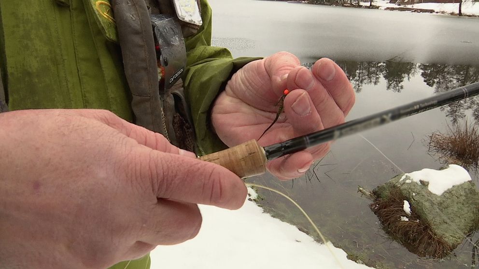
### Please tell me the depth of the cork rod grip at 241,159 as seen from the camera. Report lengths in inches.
11.9 inches

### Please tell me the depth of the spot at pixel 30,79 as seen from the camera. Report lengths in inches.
13.1 inches

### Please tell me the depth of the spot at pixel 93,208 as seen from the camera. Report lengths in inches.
9.9 inches

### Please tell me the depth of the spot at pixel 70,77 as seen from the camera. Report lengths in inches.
13.8 inches

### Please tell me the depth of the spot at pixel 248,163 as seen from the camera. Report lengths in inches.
11.9 inches

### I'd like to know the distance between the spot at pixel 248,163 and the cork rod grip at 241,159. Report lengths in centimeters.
0.6 centimeters

